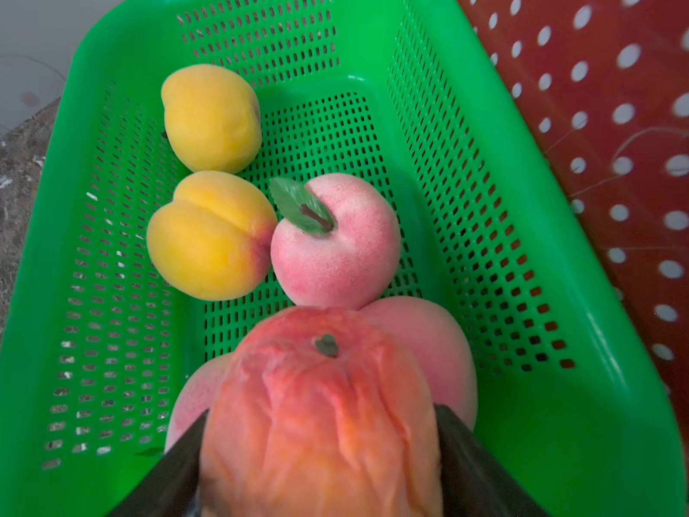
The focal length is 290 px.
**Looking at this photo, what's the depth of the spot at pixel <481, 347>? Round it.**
Depth: 18 centimetres.

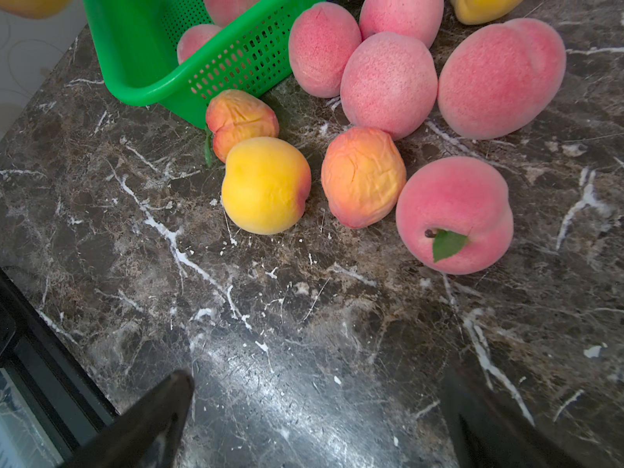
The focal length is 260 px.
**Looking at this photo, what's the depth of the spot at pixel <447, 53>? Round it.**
Depth: 27 centimetres.

